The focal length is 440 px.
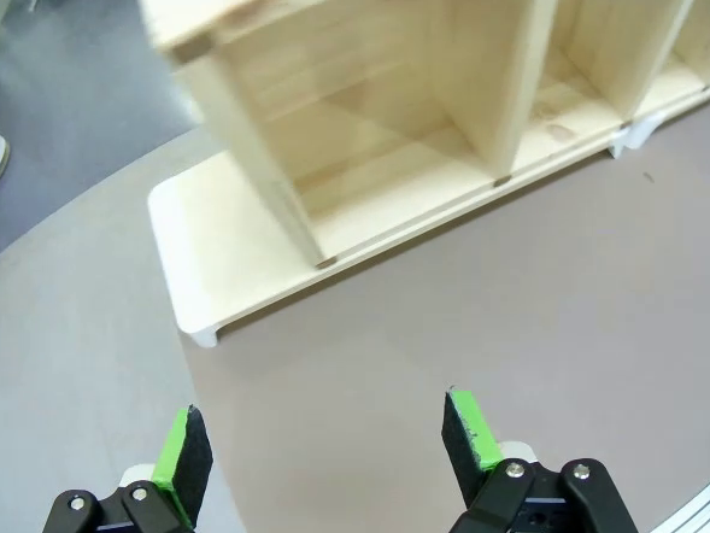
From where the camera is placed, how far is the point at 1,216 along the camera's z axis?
170.1 cm

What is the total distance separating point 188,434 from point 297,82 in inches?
15.94

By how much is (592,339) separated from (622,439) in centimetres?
11.2

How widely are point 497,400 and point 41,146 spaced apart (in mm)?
2380

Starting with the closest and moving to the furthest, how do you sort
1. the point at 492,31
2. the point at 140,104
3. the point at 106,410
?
the point at 492,31 < the point at 106,410 < the point at 140,104

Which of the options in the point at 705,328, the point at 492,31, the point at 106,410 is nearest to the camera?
the point at 492,31

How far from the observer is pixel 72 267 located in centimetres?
152.1

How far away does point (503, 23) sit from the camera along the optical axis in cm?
26.2

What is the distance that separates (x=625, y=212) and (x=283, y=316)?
408 mm

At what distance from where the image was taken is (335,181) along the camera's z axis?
425 mm

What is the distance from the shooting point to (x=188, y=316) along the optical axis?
0.415 metres

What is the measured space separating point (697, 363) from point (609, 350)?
0.400 ft

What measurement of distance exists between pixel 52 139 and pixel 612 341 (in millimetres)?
2409

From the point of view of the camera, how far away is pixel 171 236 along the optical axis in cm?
45.1

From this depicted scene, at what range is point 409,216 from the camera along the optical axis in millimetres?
404

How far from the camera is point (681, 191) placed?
17.26 inches

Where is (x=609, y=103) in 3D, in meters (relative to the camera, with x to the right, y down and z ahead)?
(0.291, -0.189, 0.418)

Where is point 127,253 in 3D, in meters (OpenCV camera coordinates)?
(-0.861, -0.053, 1.502)

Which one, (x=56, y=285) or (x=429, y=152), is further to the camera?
(x=56, y=285)

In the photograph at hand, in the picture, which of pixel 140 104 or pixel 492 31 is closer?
pixel 492 31

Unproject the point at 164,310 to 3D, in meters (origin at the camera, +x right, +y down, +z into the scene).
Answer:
(-0.656, 0.148, 1.404)

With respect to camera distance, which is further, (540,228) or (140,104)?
(140,104)

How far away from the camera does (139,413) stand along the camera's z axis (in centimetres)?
129.2
